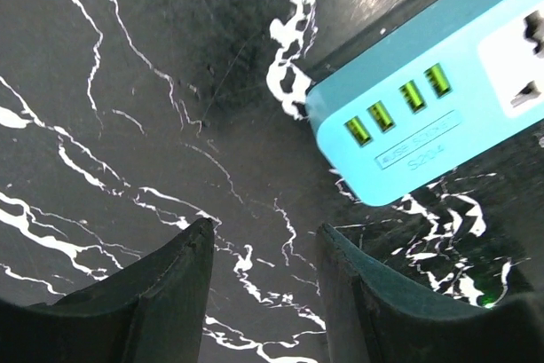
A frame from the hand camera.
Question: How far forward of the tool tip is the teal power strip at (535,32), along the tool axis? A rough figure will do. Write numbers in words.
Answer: Four centimetres.

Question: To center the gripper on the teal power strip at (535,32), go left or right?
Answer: Right.

